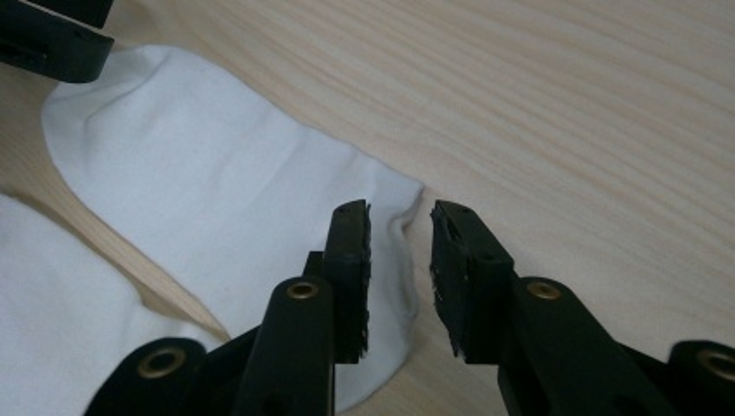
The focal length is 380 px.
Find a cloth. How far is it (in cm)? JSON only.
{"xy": [212, 179], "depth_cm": 15.8}
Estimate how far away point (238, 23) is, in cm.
18.5
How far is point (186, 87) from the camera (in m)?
0.173
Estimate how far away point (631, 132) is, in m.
0.157
